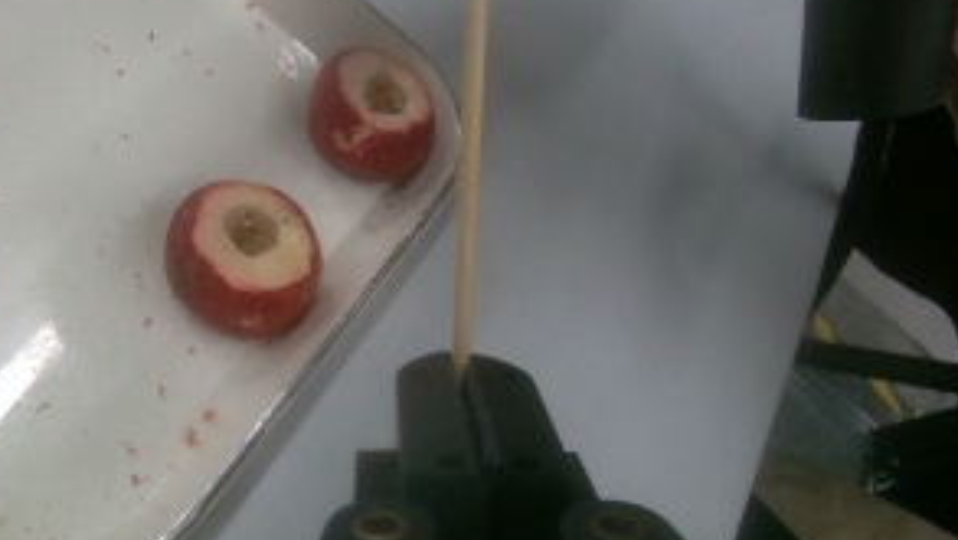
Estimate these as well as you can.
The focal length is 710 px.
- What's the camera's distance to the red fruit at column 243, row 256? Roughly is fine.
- Approximately 131 millimeters.
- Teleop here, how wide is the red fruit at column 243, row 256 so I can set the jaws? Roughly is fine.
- Approximately 29 millimeters.
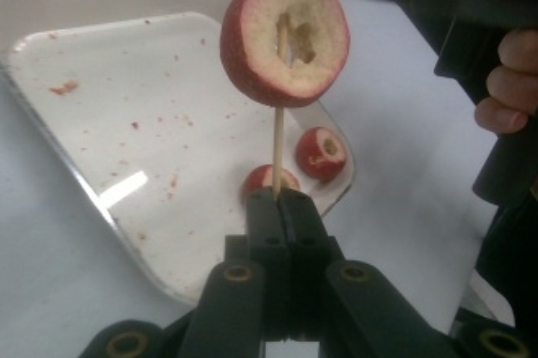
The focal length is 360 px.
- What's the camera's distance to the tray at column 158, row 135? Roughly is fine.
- Approximately 164 millimeters.
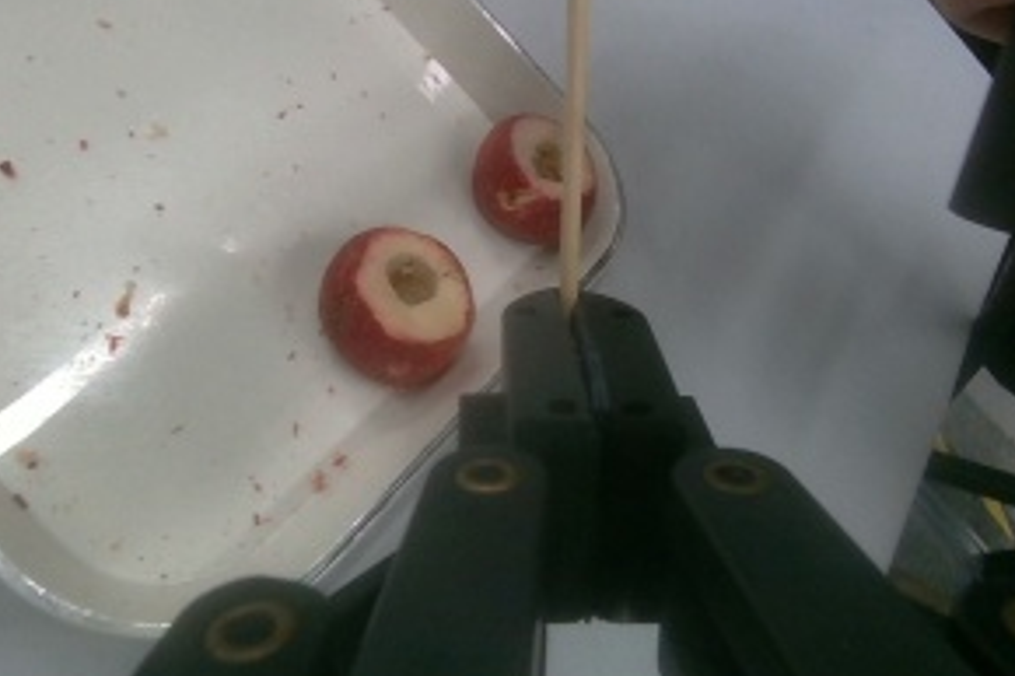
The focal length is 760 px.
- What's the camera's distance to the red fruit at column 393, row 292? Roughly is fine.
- Approximately 140 millimeters.
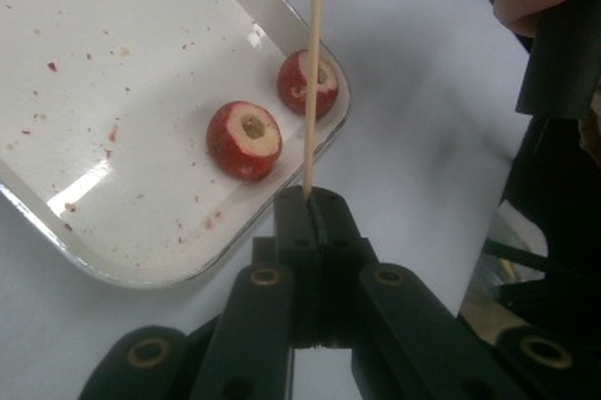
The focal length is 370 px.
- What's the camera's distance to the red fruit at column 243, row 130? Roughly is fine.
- Approximately 138 millimeters.
